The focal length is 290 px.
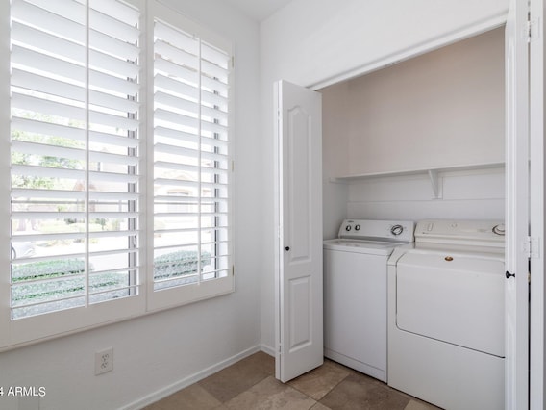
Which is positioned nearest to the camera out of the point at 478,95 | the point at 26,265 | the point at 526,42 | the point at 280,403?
the point at 526,42

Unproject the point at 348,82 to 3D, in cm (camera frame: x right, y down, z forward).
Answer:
(79, -128, 295)

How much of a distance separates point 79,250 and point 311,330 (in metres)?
1.62

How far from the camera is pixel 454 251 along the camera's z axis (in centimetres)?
187

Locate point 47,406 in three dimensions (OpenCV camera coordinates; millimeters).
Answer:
(-1124, 1008, 1475)

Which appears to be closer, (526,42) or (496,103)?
(526,42)

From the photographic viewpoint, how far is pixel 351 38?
1.88m

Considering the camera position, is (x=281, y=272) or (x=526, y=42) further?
(x=281, y=272)

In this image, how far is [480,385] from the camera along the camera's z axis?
154 cm

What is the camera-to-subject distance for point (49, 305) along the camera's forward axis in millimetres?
1495

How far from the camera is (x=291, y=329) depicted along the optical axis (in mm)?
2045

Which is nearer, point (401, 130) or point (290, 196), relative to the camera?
point (290, 196)

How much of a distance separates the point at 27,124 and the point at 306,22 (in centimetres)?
191

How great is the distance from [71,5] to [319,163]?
5.71ft

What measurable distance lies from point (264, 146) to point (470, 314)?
1.89 metres

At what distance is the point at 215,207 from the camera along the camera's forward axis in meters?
2.28

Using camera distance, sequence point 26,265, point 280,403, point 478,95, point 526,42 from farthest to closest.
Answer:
point 478,95 → point 280,403 → point 26,265 → point 526,42

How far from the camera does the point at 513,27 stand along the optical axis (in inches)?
42.5

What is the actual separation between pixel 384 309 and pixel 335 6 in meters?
2.16

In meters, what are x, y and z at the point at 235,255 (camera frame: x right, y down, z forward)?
(-0.30, 0.41, 2.35)

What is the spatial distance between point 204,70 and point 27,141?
3.86ft

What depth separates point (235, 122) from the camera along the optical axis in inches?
92.4

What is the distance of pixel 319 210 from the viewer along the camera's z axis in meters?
2.25
